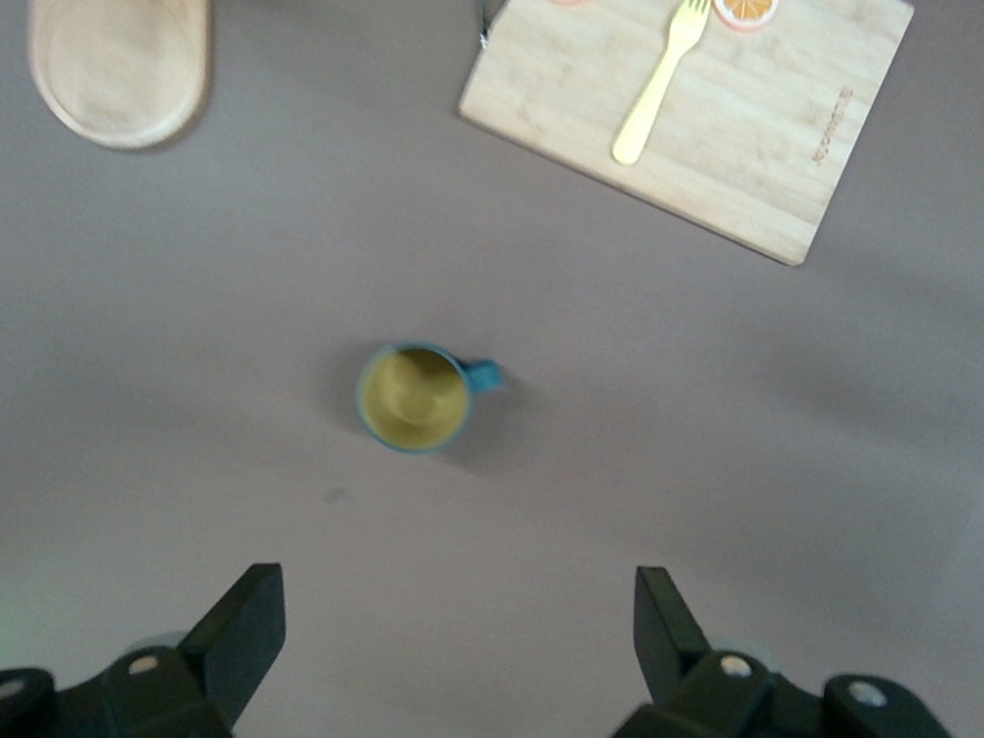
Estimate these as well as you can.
Question: What is the depth gap between the gripper fingertips and the handle at (631, 142), along the approach direction only (cm)?
Answer: 36.0 cm

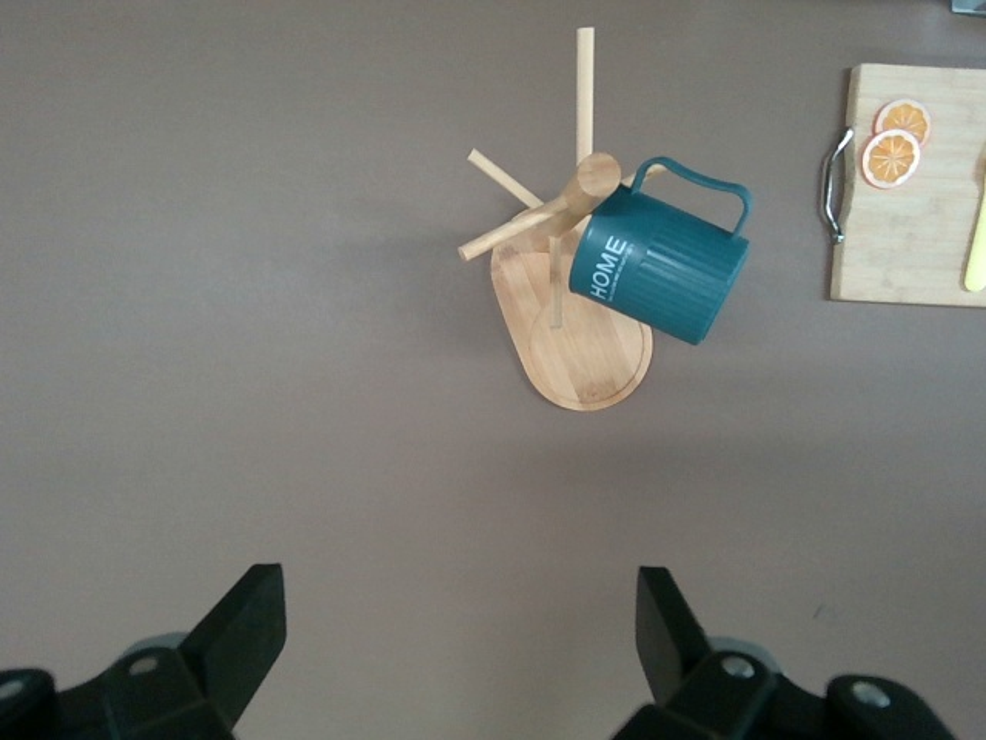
Question: What is the depth gap between the gripper fingertips and the cup at (655, 262), along the approach direction only (cm)?
Answer: 21.5 cm

